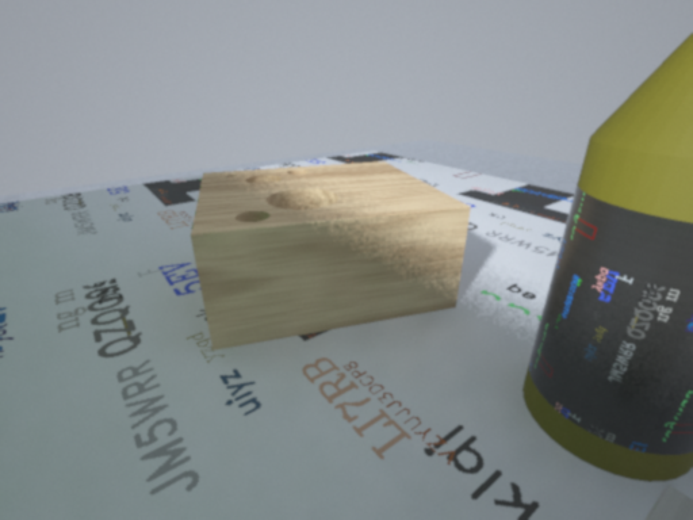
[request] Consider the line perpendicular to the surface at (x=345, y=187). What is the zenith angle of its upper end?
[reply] ~0 degrees
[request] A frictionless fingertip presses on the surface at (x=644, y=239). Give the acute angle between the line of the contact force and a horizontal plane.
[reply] ~0 degrees
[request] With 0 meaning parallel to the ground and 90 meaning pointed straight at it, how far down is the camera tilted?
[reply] ~26 degrees
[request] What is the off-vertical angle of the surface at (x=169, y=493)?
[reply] ~90 degrees
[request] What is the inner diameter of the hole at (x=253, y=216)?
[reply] ~2cm
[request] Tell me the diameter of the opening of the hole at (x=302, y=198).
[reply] ~4cm
